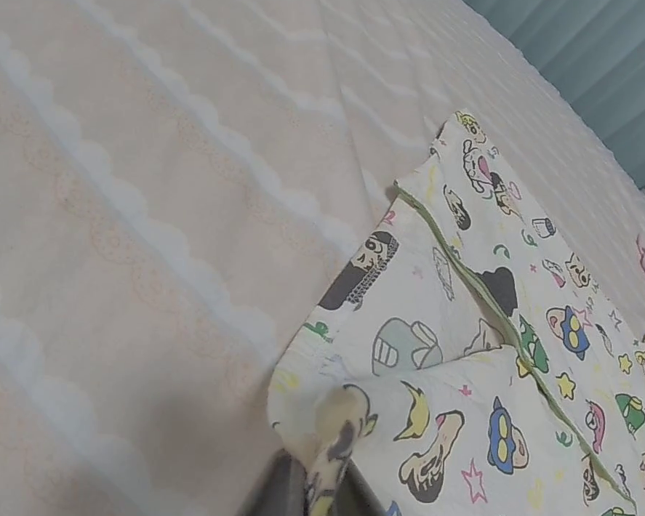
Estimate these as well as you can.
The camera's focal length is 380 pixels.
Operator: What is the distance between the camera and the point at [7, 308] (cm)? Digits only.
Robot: 11.4
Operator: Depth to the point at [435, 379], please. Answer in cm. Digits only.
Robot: 17.7
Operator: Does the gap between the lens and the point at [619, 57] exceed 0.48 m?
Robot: yep
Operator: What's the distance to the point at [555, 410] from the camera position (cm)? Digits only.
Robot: 24.0
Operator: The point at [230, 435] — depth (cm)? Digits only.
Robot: 13.5
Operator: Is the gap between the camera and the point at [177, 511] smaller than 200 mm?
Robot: yep
